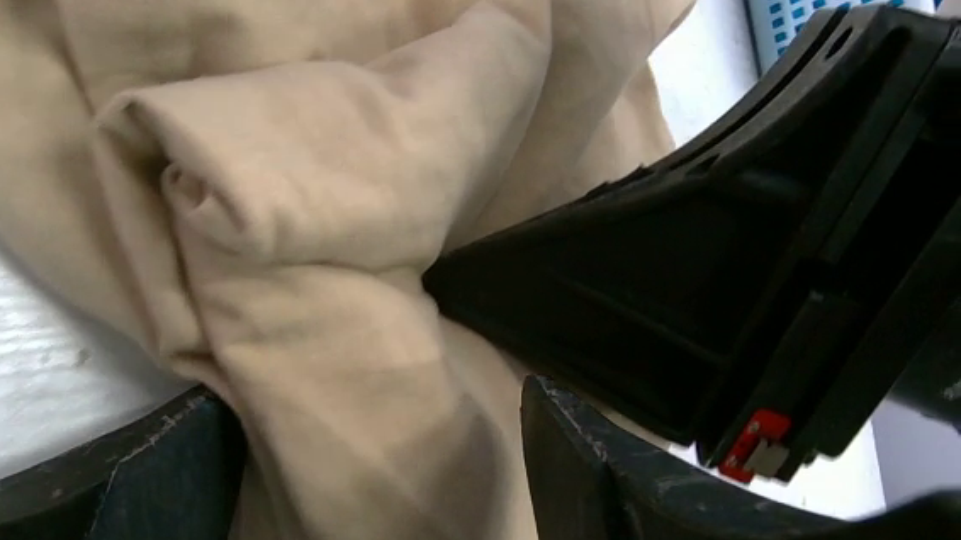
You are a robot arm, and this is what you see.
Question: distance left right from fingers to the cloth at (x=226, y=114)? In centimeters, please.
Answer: 2.6 cm left

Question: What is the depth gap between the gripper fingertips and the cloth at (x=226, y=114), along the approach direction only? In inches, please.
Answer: approx. 0.7 in

